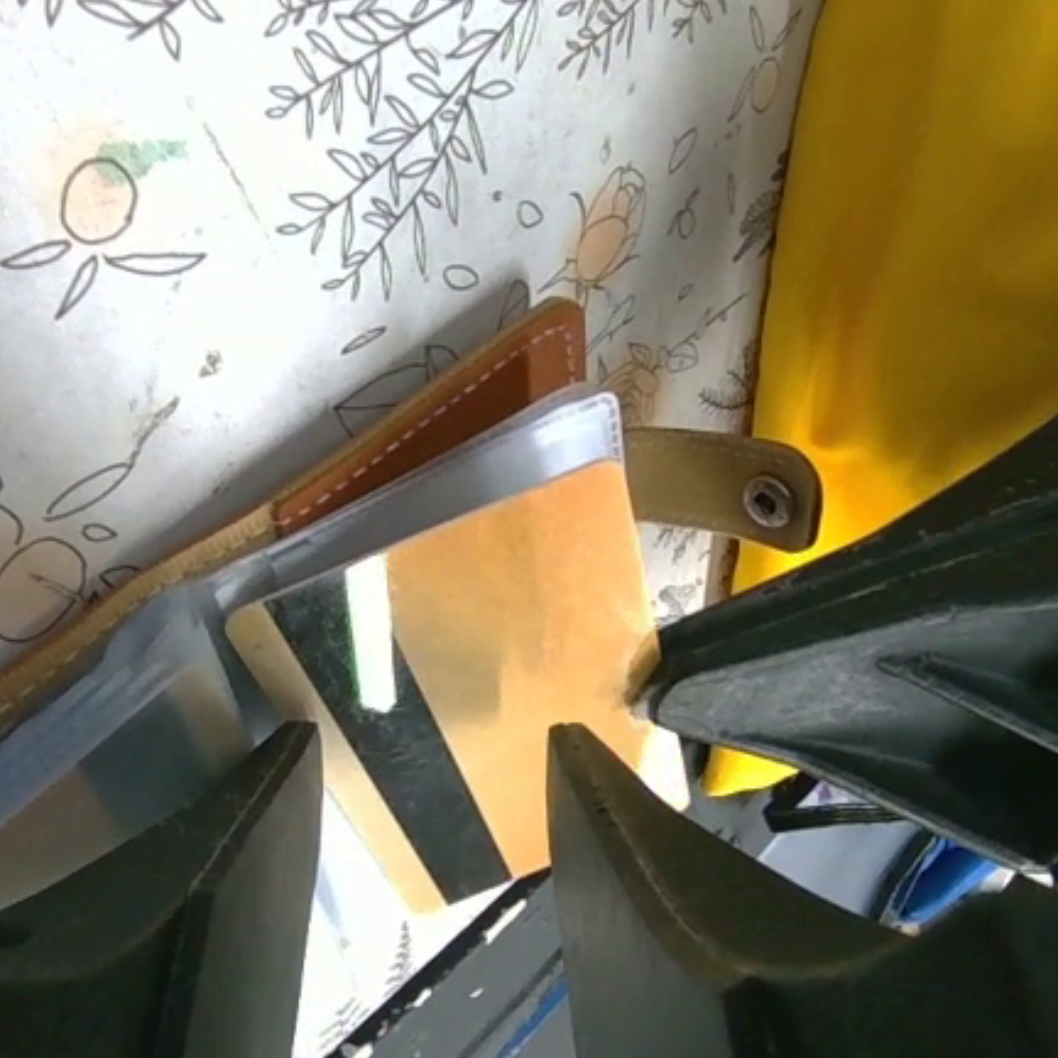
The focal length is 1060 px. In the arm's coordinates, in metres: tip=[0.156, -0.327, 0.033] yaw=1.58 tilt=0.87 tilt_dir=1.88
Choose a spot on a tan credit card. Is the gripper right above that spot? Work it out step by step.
Tan credit card: pixel (471, 640)
Spot straight below the gripper: (414, 715)
Offset right in the picture ~ 0.008 m
Offset up in the picture ~ 0.011 m
Picture right, in the arm's axes = (cos(yaw), sin(yaw)) = (cos(1.58), sin(1.58)) = (-0.009, 1.000)
Picture up, in the arm's axes = (-sin(yaw), cos(yaw)) = (-1.000, -0.009)
Move = offset right * picture right + offset up * picture up = 0.008 * (-0.009, 1.000) + 0.011 * (-1.000, -0.009) = (-0.011, 0.008) m
New position = tip + move = (0.156, -0.327) + (-0.011, 0.008) = (0.145, -0.319) m
Distance to move = sqrt((-0.011)**2 + 0.008**2) = 0.014 m
Lined up (within 0.02 m)? 0.014 < 0.02, so yes
